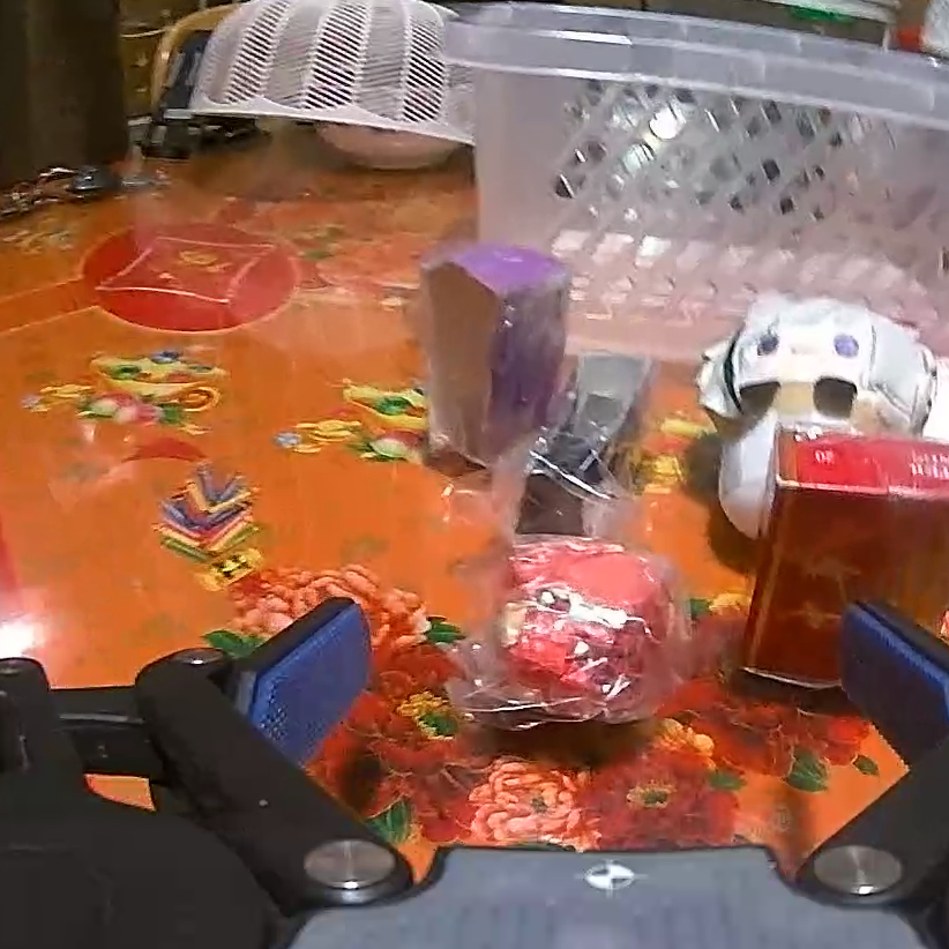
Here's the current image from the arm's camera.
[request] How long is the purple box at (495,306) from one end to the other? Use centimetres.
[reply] 6.8cm.
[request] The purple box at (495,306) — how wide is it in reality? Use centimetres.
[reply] 4.3cm.
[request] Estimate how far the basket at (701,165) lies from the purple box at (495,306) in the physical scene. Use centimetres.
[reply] 10.5cm.
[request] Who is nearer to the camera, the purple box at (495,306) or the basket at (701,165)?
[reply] The purple box.
